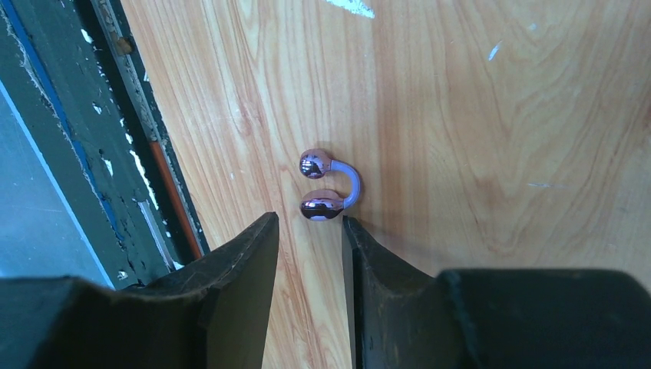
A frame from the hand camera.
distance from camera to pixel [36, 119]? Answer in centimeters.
I'd say 23.7 cm.

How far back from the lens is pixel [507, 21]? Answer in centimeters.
Roughly 9.3 cm from the viewpoint.

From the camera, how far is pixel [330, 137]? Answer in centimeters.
Close to 13.6 cm.

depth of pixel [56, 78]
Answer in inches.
Its depth is about 8.2 in.

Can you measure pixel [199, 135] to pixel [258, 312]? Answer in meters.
Around 0.103 m, point to point.

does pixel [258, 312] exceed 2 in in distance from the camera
Yes.

